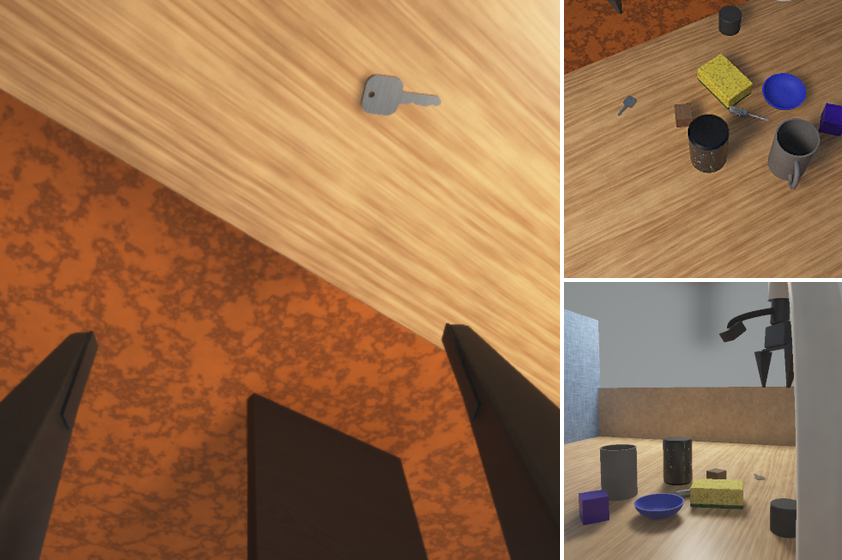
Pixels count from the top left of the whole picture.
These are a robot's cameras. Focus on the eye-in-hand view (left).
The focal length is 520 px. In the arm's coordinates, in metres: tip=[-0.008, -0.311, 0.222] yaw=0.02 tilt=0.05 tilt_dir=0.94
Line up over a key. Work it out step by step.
Key: pixel (391, 95)
Where the gripper would land: (254, 81)
Offset right in the image ≈ 0.089 m
Offset up in the image ≈ -0.011 m
Image right, in the arm's axes = (cos(yaw), sin(yaw)) = (cos(0.02), sin(0.02)) = (1.000, 0.020)
Image up, in the arm's axes = (-sin(yaw), cos(yaw)) = (-0.020, 1.000)
Move = offset right × image right + offset up × image up = 0.089 × (1.000, 0.020) + (-0.011) × (-0.020, 1.000) = (0.089, -0.009) m
Goal = tip + move = (-0.008, -0.311) + (0.089, -0.009) = (0.081, -0.320) m
Length of the move = √(0.089² + (-0.009)²) = 0.089 m
Lined up already (within 0.02 m)? 0.089 ≥ 0.02, so no
